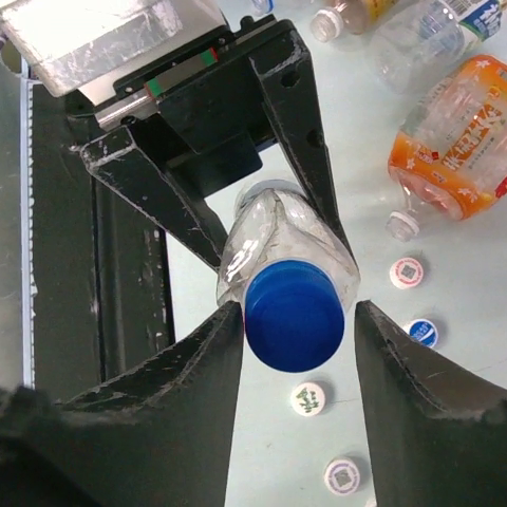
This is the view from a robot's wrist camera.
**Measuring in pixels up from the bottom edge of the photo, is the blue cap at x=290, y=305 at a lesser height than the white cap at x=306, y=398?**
No.

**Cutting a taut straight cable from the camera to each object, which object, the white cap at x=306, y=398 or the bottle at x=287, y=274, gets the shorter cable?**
The bottle.

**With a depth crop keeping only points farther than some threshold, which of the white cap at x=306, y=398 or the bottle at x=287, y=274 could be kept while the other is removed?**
The white cap.

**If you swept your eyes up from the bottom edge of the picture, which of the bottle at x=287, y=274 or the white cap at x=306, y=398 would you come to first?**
The white cap.

